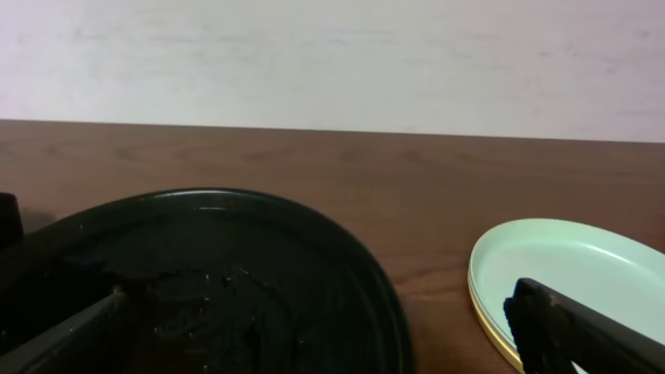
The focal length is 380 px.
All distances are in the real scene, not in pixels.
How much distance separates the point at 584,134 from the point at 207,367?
63.6cm

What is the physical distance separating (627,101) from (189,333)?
67.2 cm

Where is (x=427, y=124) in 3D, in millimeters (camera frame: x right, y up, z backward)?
(150, 100, -610)

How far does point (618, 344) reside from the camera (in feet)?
0.216

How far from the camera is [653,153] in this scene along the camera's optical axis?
1.959ft

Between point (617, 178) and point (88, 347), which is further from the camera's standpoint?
point (617, 178)

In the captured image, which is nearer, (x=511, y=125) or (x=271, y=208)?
(x=271, y=208)

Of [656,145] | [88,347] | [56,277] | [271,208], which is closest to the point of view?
[88,347]

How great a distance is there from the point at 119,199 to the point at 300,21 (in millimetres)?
336

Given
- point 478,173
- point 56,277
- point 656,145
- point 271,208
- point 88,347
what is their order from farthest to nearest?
point 656,145
point 478,173
point 271,208
point 56,277
point 88,347

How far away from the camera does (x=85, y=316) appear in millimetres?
76

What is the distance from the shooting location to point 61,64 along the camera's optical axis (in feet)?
1.845

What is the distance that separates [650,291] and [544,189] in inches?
7.16

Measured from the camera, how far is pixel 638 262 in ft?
1.126

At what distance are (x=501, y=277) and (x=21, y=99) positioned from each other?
2.437ft

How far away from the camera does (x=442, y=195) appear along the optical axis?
1.527 feet

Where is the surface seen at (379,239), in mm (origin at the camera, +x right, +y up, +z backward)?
(47, -52, -388)

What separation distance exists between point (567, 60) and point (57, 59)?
76.4 centimetres

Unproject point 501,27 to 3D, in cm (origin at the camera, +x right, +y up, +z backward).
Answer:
(23.5, 22.2, -53.2)

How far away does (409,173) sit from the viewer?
0.508m

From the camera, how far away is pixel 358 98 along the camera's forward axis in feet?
1.930

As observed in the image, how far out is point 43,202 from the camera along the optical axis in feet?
1.338
